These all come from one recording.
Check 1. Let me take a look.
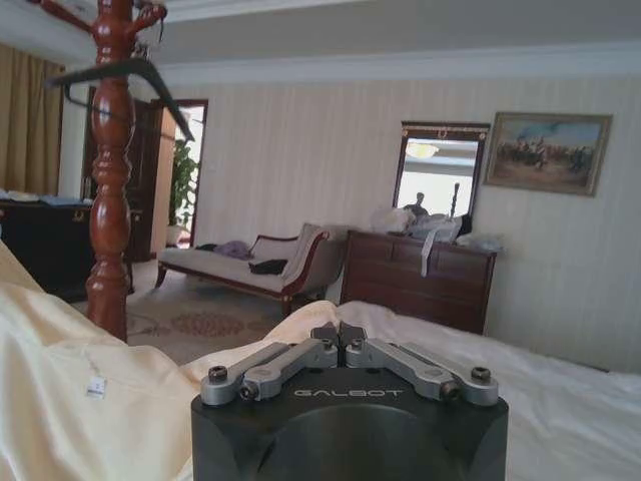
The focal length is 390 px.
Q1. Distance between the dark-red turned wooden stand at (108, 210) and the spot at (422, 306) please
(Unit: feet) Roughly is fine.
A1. 9 ft

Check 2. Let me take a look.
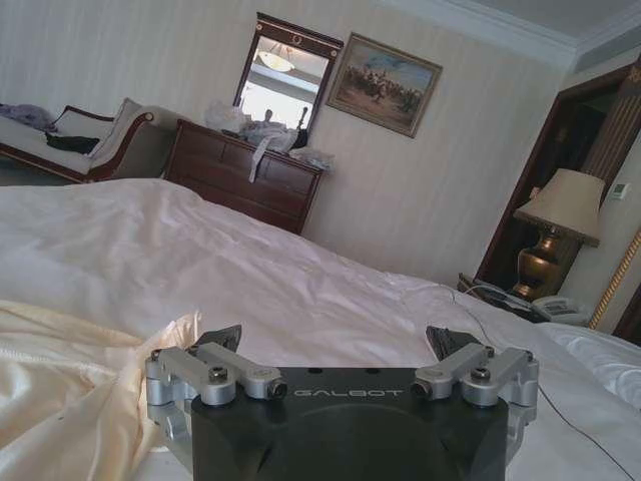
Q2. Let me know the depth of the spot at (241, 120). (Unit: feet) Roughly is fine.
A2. 10 ft

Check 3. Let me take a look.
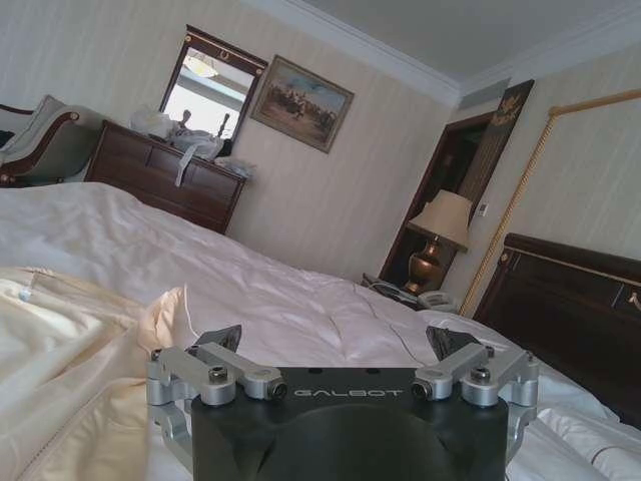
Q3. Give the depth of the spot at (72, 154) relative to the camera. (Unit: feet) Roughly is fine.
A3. 10 ft

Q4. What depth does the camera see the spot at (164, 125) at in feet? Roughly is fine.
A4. 11 ft

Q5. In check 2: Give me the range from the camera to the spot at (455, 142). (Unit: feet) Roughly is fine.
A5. 11 ft

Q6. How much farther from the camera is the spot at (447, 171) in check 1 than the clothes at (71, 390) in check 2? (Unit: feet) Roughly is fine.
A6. 10 ft

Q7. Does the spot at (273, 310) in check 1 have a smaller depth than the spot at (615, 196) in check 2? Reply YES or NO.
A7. NO

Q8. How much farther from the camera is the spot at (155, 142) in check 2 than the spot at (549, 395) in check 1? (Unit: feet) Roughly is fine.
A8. 6 ft

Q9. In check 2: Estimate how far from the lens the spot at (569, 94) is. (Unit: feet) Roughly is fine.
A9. 10 ft

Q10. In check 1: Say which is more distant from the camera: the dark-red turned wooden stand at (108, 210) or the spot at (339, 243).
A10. The spot at (339, 243)

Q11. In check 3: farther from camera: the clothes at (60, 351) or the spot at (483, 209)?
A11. The spot at (483, 209)

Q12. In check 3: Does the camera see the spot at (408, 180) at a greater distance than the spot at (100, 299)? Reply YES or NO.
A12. YES

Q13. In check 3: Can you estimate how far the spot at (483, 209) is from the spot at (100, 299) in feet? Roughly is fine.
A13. 8 ft

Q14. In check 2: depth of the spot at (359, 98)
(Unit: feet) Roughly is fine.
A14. 11 ft

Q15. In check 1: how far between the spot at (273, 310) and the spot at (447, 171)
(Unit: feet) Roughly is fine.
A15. 7 ft

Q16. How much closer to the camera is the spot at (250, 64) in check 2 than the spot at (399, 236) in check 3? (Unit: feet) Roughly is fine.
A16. 2 ft

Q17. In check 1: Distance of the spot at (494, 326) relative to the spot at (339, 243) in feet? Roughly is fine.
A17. 5 ft

